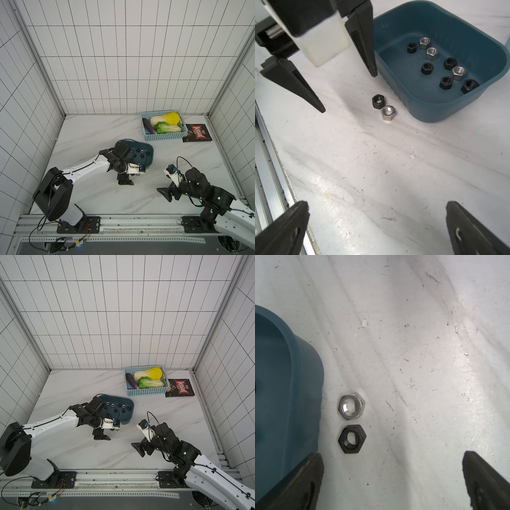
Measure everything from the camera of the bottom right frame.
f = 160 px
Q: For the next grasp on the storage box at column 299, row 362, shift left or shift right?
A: To bring the tool in line with the storage box at column 299, row 362, nudge it left.
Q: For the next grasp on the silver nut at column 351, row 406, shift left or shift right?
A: To bring the tool in line with the silver nut at column 351, row 406, nudge it left.
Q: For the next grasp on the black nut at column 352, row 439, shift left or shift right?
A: To bring the tool in line with the black nut at column 352, row 439, nudge it left.
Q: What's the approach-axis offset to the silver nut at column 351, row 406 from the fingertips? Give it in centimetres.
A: Projected onto the approach axis, the distance from the fingertips to the silver nut at column 351, row 406 comes to 7.1 cm.
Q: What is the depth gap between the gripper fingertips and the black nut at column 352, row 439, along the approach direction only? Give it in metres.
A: Along the gripper's pointing direction, the black nut at column 352, row 439 lies ahead of the fingertips by 0.053 m.
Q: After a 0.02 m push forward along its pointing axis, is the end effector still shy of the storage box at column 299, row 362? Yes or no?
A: yes
